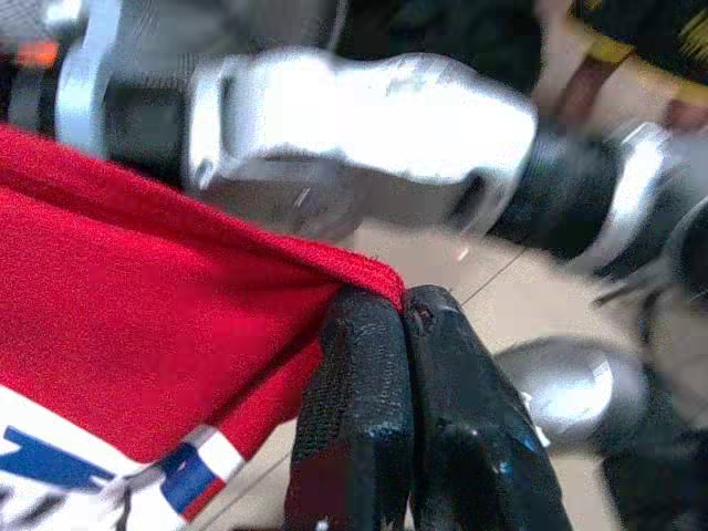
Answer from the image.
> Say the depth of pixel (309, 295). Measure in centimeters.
~9.7 centimeters
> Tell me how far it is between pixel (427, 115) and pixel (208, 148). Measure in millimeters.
~79 millimeters
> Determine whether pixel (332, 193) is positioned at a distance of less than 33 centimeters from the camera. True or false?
true
